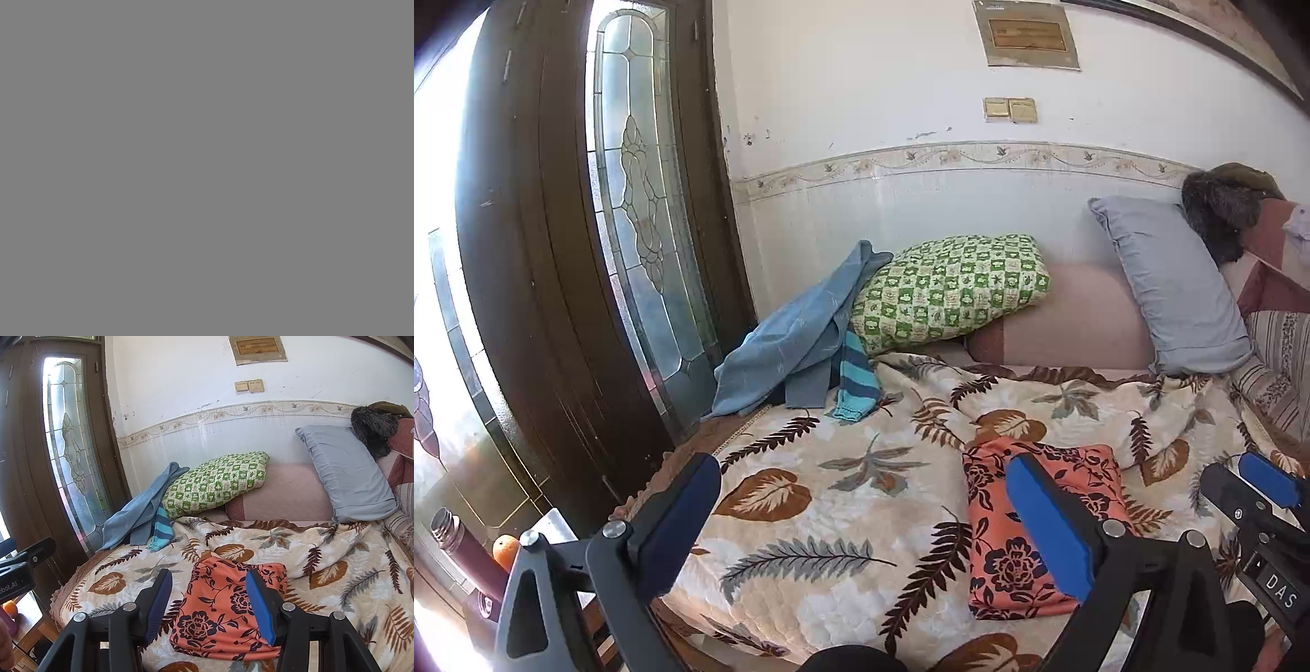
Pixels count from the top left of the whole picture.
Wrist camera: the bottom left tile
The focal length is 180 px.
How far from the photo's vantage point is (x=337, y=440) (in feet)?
2.295

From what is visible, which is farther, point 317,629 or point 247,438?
point 247,438

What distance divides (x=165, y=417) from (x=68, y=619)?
4.253 feet

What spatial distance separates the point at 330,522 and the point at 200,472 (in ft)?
2.280

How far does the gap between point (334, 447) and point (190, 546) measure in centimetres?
82.8

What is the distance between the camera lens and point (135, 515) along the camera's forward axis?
30.32 inches

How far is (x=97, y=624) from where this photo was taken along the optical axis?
0.060 meters

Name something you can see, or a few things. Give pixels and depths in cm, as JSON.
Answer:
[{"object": "pink cushion", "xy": [285, 494], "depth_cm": 78.6}, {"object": "blue cloth", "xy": [140, 518], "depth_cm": 77.9}, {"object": "green checked pillow", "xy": [216, 483], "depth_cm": 82.3}, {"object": "grey pillow", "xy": [346, 474], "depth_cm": 60.1}]

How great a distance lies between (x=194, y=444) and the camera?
1.174m

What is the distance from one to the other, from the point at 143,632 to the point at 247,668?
324 millimetres

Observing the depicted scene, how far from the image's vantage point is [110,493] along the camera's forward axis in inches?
48.47

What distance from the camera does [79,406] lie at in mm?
896

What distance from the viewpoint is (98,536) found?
110.1 cm

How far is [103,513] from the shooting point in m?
1.165

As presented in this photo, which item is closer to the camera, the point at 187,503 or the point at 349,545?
the point at 349,545

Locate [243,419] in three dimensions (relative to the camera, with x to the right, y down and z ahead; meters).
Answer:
(0.226, -0.534, 1.007)

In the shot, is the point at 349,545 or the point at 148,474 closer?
the point at 349,545

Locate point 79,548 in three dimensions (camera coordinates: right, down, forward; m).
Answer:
(-0.831, 0.268, 0.920)
